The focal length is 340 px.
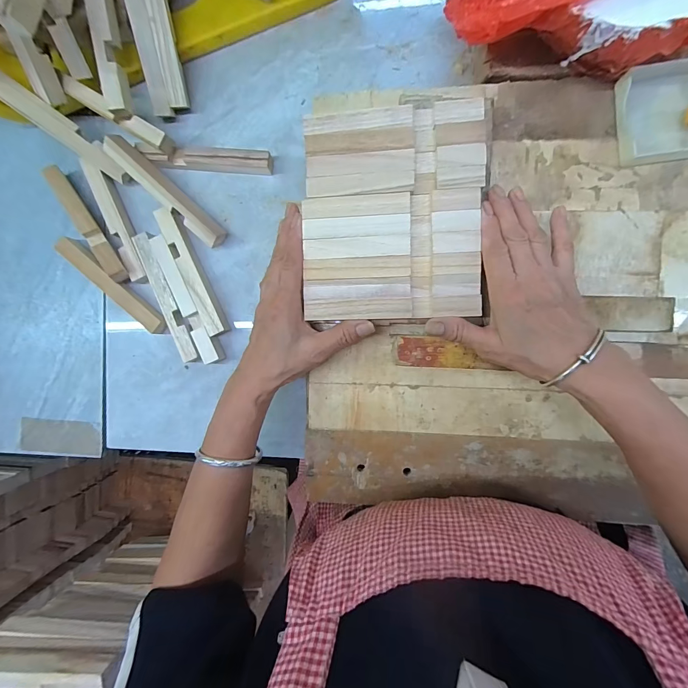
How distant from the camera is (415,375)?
325 mm

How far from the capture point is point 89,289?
404 millimetres

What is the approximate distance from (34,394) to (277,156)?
40.5 centimetres

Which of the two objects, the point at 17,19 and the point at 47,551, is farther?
the point at 47,551

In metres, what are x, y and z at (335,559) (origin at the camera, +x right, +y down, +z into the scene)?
(-0.006, 0.153, 0.240)

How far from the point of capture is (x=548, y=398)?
313mm

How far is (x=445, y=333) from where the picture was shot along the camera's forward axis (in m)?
0.281

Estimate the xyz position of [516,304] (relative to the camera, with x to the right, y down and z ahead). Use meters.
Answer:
(0.129, -0.029, 0.251)

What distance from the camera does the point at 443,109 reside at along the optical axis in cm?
27.9

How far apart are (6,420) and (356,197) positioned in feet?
1.629

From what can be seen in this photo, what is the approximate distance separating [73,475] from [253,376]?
1.621ft

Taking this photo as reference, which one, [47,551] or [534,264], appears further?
[47,551]

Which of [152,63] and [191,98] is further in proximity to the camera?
[191,98]

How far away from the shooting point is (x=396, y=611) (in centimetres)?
19.0

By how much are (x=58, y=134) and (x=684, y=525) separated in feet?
2.108

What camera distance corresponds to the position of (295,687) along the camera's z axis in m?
0.172

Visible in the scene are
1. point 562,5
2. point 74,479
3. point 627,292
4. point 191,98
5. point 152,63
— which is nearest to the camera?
point 562,5

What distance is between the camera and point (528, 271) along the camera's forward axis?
10.30 inches

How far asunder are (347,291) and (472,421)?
172mm

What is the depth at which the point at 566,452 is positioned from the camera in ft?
1.097

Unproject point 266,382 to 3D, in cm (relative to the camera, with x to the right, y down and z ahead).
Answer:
(-6.7, 3.3, 29.4)

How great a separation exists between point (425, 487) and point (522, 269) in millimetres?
234

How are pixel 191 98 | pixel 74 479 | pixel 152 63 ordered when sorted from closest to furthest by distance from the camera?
pixel 152 63, pixel 191 98, pixel 74 479
